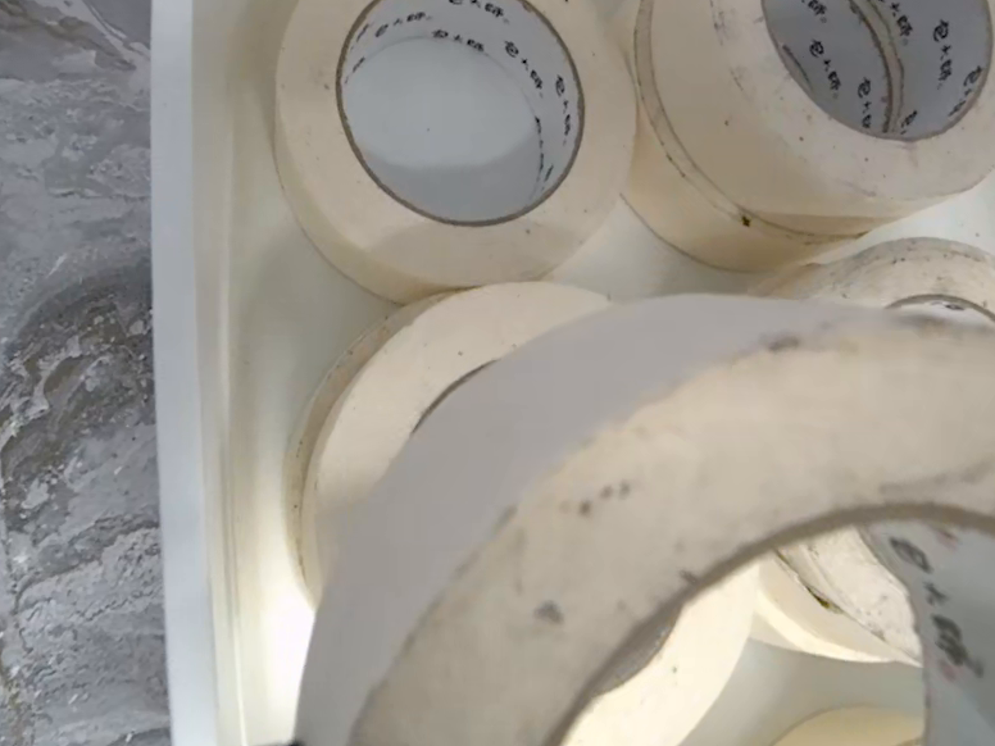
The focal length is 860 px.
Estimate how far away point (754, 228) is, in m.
0.283
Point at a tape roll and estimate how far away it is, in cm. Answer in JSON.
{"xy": [450, 68], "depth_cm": 31.3}
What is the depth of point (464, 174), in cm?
30.6
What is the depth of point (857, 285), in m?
0.251
